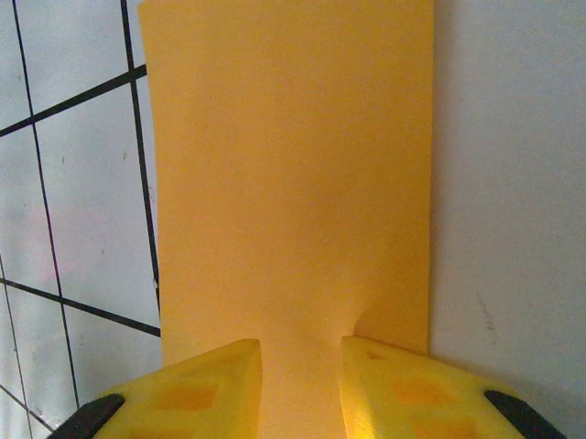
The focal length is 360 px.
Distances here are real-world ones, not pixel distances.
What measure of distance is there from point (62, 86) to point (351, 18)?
148mm

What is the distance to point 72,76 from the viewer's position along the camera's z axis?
159 mm

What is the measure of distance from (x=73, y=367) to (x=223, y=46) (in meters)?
0.201

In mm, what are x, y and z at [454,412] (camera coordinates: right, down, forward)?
(26, 30, 57)

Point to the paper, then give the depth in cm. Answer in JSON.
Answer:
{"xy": [293, 165], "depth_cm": 9.4}

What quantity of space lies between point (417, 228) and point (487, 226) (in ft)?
0.044

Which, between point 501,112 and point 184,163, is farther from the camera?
point 184,163

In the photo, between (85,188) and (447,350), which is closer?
(447,350)

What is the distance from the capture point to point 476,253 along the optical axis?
7.2cm

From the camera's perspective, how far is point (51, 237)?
200 millimetres

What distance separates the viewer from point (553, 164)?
0.062 meters

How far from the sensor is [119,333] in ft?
0.549

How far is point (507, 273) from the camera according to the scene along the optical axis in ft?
0.226

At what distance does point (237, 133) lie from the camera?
0.105 m

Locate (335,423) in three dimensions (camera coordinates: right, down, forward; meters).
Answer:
(0.012, 0.054, 0.097)

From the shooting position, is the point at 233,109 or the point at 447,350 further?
the point at 233,109

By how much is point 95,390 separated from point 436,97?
0.215 metres

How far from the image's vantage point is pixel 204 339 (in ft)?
0.418
